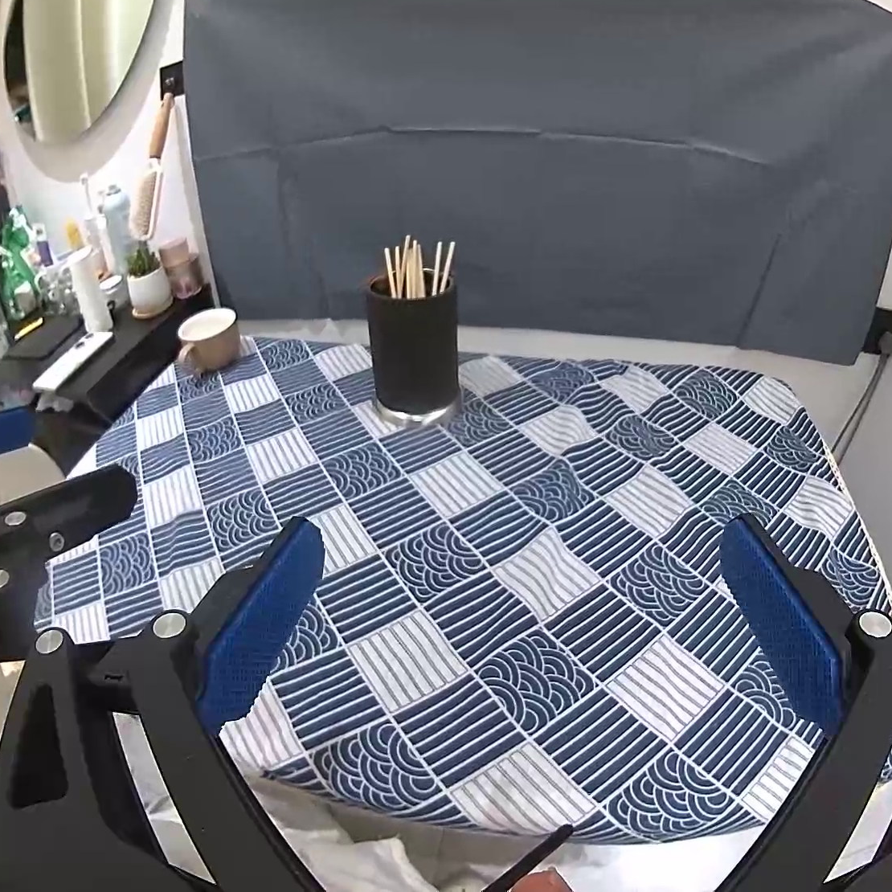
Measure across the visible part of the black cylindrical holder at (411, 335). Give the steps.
True size ~ 10.1 cm
Edges: (371, 349), (458, 347)
Size in pixels = sqrt((458 - 371)**2 + (349 - 347)**2) = 87 px
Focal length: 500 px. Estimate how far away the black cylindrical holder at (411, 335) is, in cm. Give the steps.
Depth = focal length * true size / size in pixels = 500 * 10.1 / 87 = 58.0 cm
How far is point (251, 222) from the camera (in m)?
0.71
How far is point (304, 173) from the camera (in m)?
0.66
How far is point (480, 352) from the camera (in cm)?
78.2
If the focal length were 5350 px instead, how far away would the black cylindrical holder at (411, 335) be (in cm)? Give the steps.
Depth = focal length * true size / size in pixels = 5350 * 10.1 / 87 = 621.1 cm
